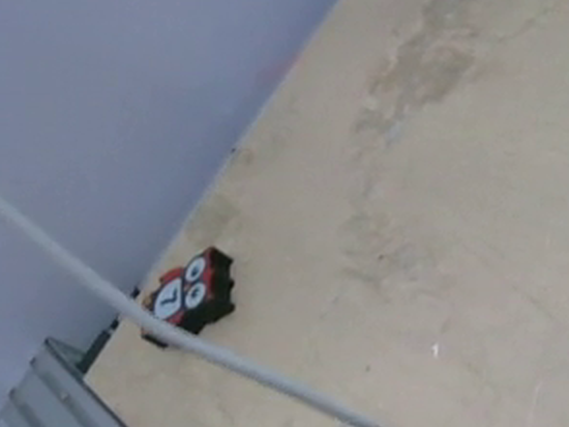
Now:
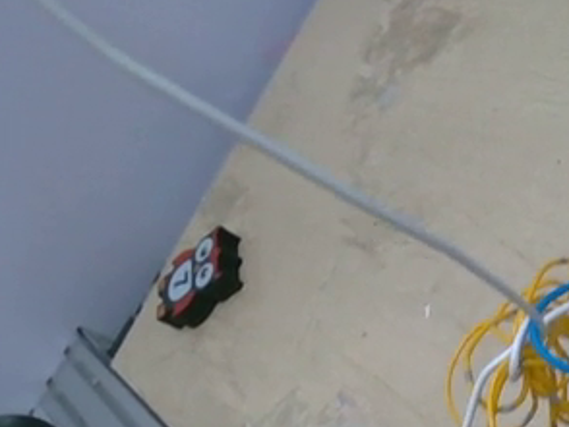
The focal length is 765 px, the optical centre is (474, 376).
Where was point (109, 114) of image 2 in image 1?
[98, 123]
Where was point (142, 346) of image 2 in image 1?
[119, 363]
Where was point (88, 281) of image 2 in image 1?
[62, 291]
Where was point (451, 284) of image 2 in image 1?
[462, 325]
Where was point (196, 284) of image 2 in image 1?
[186, 304]
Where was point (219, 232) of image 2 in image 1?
[212, 253]
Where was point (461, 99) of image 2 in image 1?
[473, 141]
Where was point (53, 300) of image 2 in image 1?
[24, 308]
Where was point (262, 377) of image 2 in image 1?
[254, 404]
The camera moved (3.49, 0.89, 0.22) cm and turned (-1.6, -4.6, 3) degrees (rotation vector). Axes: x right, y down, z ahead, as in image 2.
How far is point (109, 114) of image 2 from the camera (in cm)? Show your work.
In image 1: (98, 123)
Lens distortion: small
Corrected for the turn = (98, 123) rotated by (1.6, 4.6, -3) degrees = (156, 127)
Disparity in x = 156 − 109 = 47 px
Pixels from centre = 156 − 474 = -318 px
Depth = (focal length × move right − pixels from centre × move ahead) ÷ disparity = (765 × 3.49 − (-318) × 0.22) ÷ 47 = (2669.85 − (-69.96)) ÷ 47 = 2739.81 ÷ 47 = 58.3 cm
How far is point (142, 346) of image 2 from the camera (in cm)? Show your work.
In image 1: (119, 363)
Lens distortion: small
Corrected for the turn = (119, 363) rotated by (1.6, 4.6, -3) degrees = (190, 359)
Disparity in x = 190 − 142 = 48 px
Pixels from centre = 190 − 474 = -284 px
Depth = (focal length × move right − pixels from centre × move ahead) ÷ disparity = (765 × 3.49 − (-284) × 0.22) ÷ 48 = (2669.85 − (-62.48)) ÷ 48 = 2732.33 ÷ 48 = 56.9 cm
